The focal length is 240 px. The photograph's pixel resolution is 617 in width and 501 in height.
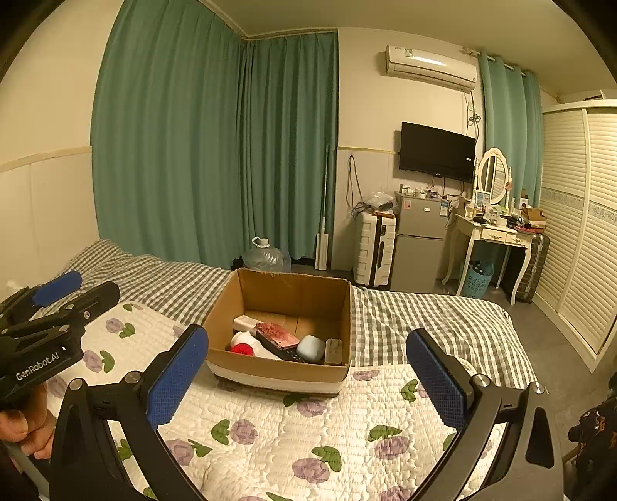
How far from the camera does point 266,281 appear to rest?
0.453 m

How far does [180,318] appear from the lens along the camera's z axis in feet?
1.496

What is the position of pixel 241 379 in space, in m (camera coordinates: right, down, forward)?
(-0.103, 0.187, 0.325)

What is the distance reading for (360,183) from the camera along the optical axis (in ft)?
6.658

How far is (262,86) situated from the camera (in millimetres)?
1866

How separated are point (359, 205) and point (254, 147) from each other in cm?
115.2

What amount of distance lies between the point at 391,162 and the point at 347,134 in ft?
1.529

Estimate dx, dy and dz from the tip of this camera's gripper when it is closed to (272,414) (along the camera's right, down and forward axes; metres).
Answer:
(-0.056, 0.204, 0.180)

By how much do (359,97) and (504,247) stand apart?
200.5 centimetres

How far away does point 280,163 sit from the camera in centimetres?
212.2

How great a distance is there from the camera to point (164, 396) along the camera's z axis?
61mm

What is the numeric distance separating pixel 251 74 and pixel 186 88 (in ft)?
3.165

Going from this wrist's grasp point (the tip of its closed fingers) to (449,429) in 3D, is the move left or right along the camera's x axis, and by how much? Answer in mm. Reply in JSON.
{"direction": "right", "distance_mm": 196}

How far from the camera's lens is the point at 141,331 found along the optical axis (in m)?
0.394

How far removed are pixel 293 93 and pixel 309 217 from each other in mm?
1251

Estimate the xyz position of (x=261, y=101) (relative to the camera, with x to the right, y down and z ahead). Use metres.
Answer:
(-0.449, -1.532, 1.927)

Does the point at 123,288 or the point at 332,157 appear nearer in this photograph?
the point at 123,288

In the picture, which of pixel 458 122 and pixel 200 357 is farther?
pixel 458 122

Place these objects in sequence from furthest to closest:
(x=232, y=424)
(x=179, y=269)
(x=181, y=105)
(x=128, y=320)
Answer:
(x=181, y=105), (x=179, y=269), (x=128, y=320), (x=232, y=424)

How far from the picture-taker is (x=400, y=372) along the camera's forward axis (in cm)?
35.9

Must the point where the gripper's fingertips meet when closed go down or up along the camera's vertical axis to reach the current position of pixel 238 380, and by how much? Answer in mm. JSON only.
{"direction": "down", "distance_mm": 157}

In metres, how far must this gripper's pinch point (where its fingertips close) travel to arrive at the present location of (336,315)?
0.360

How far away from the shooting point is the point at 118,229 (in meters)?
0.931

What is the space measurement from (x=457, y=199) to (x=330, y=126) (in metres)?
1.339

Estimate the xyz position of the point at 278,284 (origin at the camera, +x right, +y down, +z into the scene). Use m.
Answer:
(-0.055, 0.051, 0.455)

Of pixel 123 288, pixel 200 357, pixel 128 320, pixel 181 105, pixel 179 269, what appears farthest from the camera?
pixel 181 105
